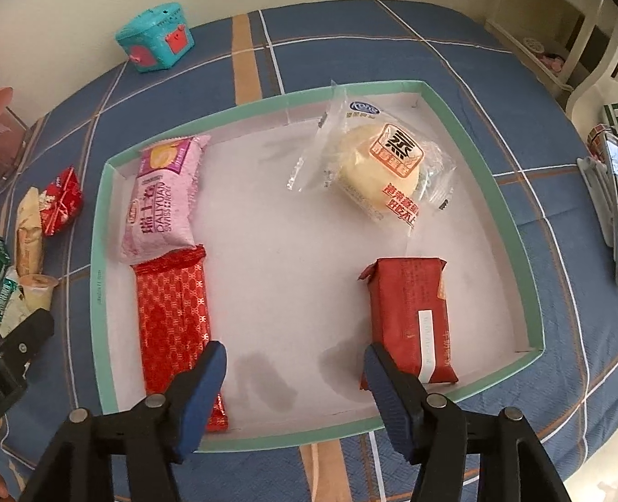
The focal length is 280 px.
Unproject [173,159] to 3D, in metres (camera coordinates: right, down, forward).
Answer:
(-0.093, -0.065, 0.171)

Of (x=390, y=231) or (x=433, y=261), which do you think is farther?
(x=390, y=231)

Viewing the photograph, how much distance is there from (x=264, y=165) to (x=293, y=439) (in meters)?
0.185

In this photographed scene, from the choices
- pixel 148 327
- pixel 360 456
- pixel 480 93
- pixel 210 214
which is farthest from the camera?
pixel 480 93

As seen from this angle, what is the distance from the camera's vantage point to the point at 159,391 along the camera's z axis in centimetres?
14.4

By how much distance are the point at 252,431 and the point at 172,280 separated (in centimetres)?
10.9

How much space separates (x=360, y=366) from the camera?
15.4 centimetres

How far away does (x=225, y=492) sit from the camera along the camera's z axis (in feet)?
0.415

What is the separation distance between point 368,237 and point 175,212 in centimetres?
12.5

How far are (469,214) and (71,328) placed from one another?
341mm

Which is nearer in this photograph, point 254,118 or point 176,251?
point 176,251

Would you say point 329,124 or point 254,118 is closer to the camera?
point 329,124

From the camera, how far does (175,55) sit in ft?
0.906

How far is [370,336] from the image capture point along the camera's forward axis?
0.159 metres

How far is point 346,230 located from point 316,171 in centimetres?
4.3

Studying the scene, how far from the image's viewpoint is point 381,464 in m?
0.131

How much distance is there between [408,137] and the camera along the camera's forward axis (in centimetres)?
14.8

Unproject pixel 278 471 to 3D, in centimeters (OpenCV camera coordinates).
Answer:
(-1.7, 13.6, 13.3)

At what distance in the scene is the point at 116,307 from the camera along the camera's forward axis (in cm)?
17.1

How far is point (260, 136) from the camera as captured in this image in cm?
21.4

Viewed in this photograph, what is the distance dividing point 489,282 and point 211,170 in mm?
223

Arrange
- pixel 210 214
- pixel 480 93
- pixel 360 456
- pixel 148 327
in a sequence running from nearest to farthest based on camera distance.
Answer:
pixel 360 456 < pixel 148 327 < pixel 210 214 < pixel 480 93

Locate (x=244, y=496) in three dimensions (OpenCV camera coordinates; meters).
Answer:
(-0.040, 0.159, 0.125)
